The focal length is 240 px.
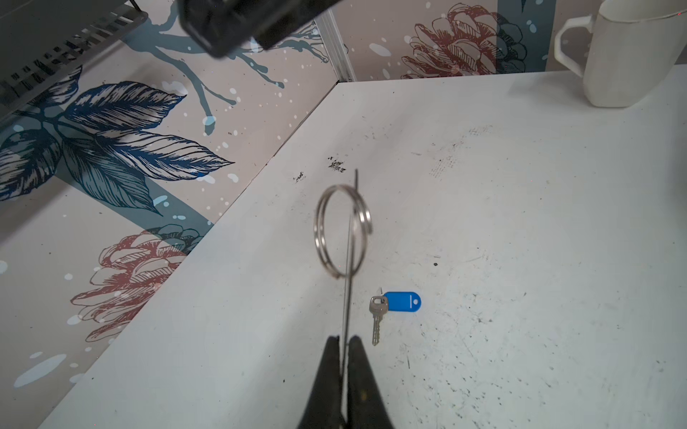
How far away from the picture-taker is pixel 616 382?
19.7cm

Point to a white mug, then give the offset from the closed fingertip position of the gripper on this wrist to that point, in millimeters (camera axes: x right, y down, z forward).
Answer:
(628, 55), offset (339, -219, 190)

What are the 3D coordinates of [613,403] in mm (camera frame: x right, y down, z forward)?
(215, 144, 191)

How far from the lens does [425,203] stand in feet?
1.20

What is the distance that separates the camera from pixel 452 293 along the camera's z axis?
11.12 inches

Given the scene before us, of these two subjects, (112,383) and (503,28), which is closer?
(112,383)

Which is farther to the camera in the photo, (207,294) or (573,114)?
(207,294)

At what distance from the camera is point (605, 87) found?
0.32m

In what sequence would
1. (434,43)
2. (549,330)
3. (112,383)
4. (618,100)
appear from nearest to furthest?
(549,330), (618,100), (112,383), (434,43)

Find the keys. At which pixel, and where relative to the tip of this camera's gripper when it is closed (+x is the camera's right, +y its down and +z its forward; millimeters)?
(376, 320), offset (43, 77, 204)

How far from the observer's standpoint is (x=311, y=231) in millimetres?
431

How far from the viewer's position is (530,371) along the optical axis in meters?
0.22

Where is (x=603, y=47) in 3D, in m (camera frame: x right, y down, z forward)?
(0.321, -0.186, 0.295)

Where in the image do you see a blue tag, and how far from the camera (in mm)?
(403, 301), 298 mm

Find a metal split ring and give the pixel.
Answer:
(344, 230)

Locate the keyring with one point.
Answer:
(348, 293)

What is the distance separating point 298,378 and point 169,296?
0.35m

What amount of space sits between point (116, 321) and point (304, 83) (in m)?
0.70

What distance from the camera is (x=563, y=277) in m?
0.25

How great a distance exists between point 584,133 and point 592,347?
0.864 feet

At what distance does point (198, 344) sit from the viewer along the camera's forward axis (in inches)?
15.38

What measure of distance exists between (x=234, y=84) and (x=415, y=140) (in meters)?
0.44
